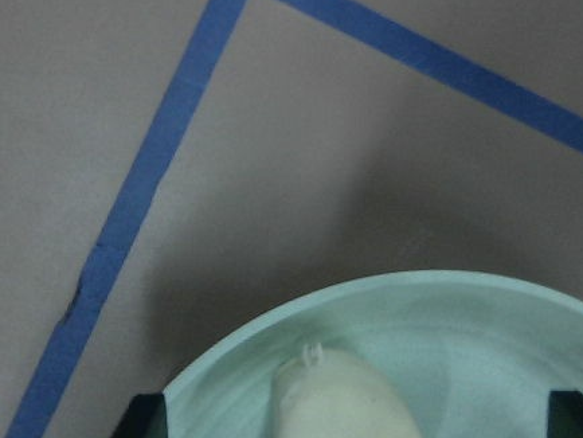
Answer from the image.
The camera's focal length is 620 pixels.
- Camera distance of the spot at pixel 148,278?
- It's 18.8cm away.
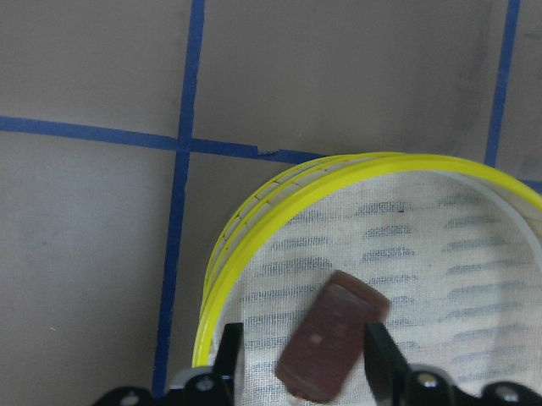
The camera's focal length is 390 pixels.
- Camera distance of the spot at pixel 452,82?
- It's 31.1cm away.
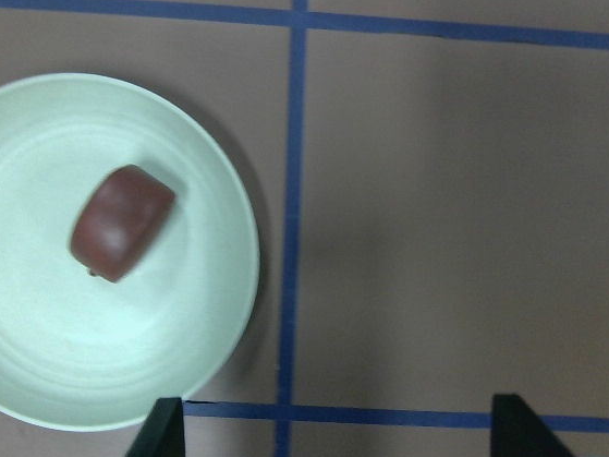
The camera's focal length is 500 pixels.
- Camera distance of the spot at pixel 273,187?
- It's 31.0cm away.
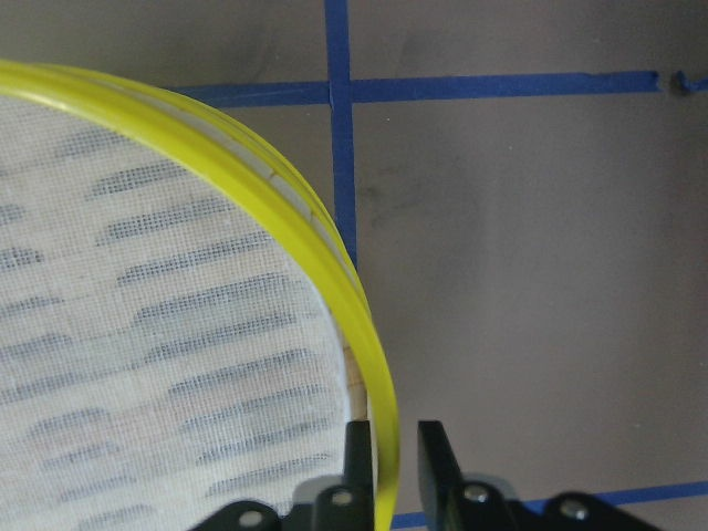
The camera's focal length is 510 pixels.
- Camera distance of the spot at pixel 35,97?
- It's 11.8cm away.
